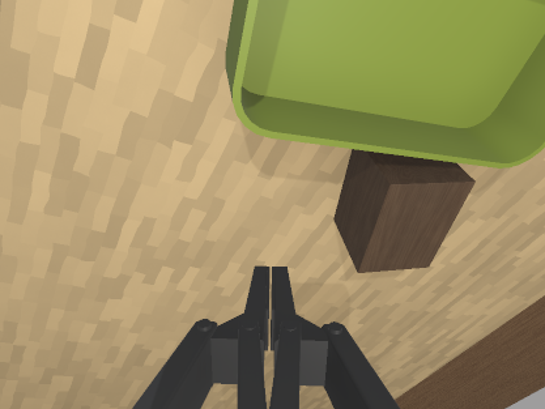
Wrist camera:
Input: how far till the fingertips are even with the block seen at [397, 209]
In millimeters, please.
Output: Approx. 79 mm
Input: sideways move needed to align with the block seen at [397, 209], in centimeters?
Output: 8.4 cm right
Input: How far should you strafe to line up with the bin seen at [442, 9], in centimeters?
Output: 10.5 cm right
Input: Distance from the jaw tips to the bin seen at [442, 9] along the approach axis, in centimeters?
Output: Approx. 10.1 cm
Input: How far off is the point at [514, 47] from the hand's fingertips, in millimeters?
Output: Approx. 233 mm
